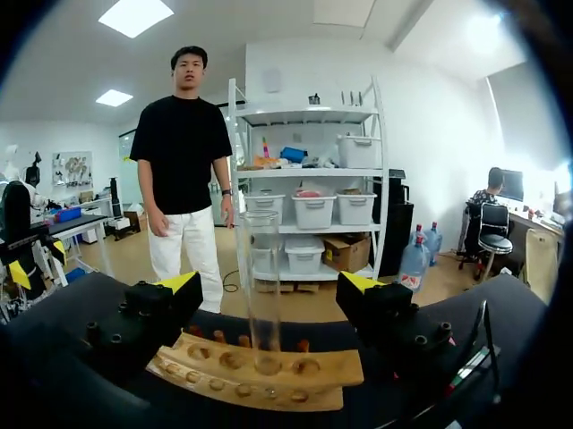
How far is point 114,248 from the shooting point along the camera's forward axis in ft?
7.33

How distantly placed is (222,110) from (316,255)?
3088 millimetres

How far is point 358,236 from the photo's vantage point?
58.20 inches

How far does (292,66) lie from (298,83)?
22.5 cm

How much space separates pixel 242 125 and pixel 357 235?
1448mm

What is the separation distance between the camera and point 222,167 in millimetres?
1018

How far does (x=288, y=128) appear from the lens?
1.72 m

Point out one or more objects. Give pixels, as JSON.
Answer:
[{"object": "wooden rack", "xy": [260, 372]}, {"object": "clear test tube", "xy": [260, 295]}]

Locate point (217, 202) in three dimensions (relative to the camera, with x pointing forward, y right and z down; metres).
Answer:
(3.491, -1.094, -0.102)

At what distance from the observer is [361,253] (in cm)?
139.7

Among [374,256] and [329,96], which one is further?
[329,96]

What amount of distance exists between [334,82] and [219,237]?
2661mm

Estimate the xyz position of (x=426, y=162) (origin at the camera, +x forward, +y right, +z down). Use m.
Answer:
(1.513, 1.641, -0.494)

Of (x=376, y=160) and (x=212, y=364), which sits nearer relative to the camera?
(x=212, y=364)

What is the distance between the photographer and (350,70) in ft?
4.79

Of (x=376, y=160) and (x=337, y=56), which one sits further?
(x=337, y=56)

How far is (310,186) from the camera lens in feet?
4.12

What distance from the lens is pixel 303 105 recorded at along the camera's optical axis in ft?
4.09
